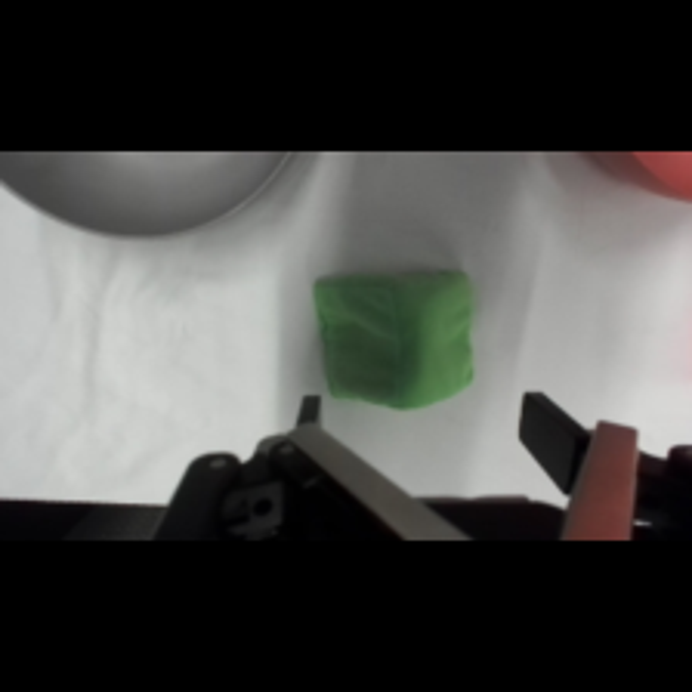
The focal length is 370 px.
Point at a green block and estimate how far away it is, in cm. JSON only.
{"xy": [396, 341], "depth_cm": 21.1}
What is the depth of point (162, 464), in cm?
28.1
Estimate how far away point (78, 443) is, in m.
0.275
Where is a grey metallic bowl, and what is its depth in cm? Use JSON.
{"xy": [125, 193], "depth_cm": 20.9}
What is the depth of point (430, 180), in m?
0.227
